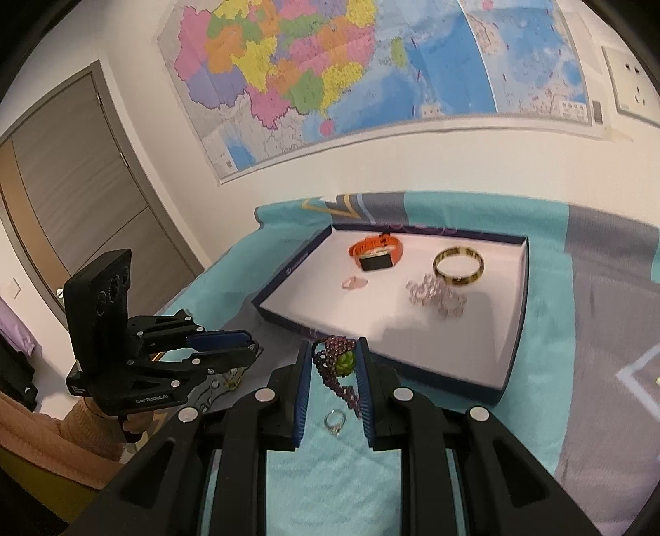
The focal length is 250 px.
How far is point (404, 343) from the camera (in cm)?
22.5
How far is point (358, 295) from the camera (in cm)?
29.8
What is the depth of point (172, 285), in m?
1.27
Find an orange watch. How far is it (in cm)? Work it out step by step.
Location: (383, 252)
Opposite edges: (354, 258), (402, 246)
Size in pixels = sqrt((402 - 354)**2 + (258 - 246)**2) = 49 px
Actual size ~ 6.5 cm
Distance = focal length * actual size / size in pixels = 250 * 6.5 / 49 = 33.2 cm
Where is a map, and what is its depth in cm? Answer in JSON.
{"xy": [271, 78], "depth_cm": 34.6}
